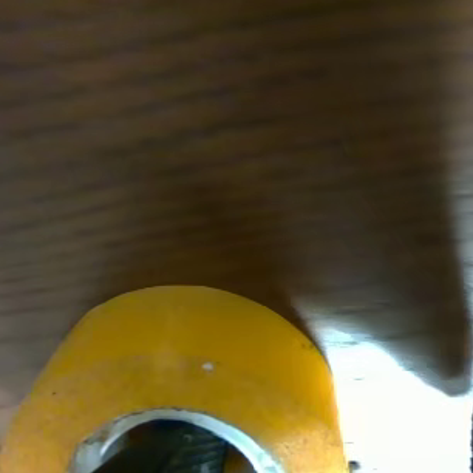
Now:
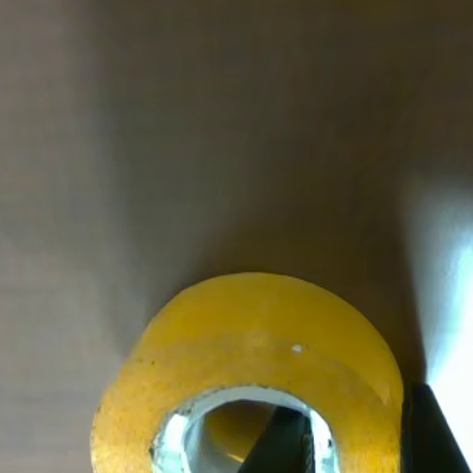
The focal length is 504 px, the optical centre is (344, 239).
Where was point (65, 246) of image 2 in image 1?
out of view
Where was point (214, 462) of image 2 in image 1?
out of view
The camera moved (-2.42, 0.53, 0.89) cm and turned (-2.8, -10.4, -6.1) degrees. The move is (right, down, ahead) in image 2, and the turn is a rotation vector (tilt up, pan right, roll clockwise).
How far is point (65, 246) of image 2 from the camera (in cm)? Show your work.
Same point in image 1: out of view, so can't triangulate
Depth by eye ≈ 8.8 cm
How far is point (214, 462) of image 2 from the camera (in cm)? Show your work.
Same point in image 1: out of view, so can't triangulate
Depth by eye ≈ 8.9 cm
